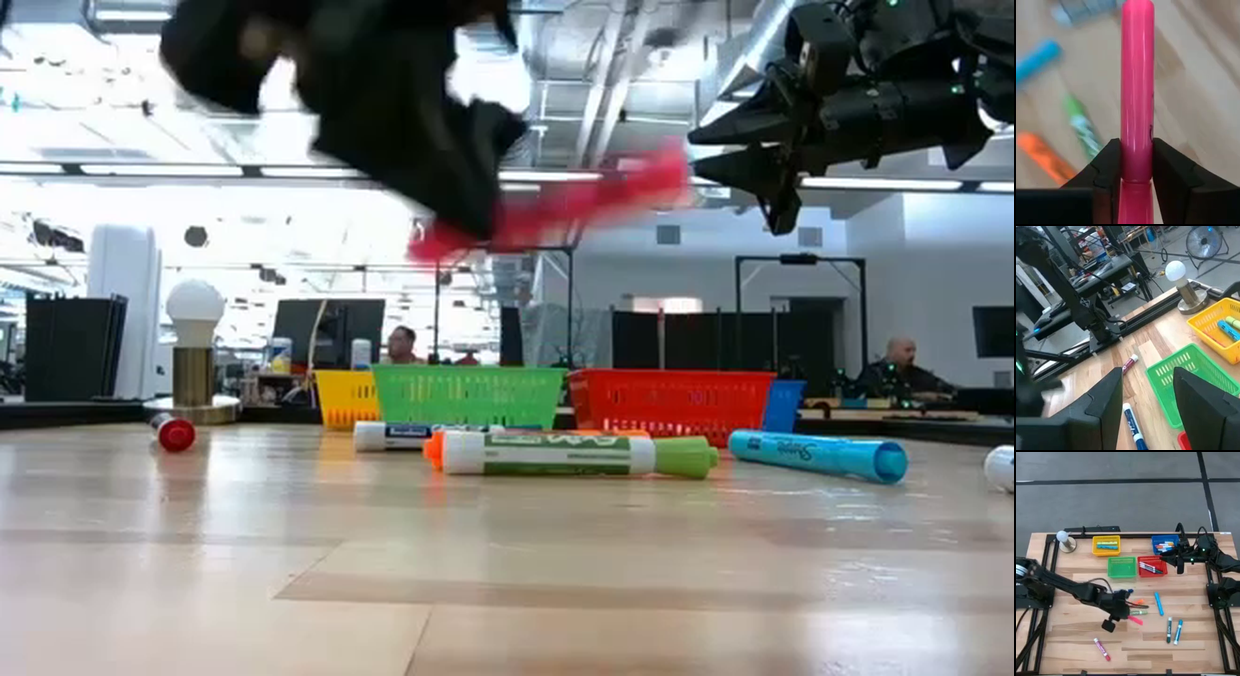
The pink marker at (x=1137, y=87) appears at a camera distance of 0.093 meters.
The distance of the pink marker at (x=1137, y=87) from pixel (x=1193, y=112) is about 0.141 meters.
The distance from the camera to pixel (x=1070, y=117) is 0.215 meters.
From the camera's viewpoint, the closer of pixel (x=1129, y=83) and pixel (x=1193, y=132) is pixel (x=1129, y=83).
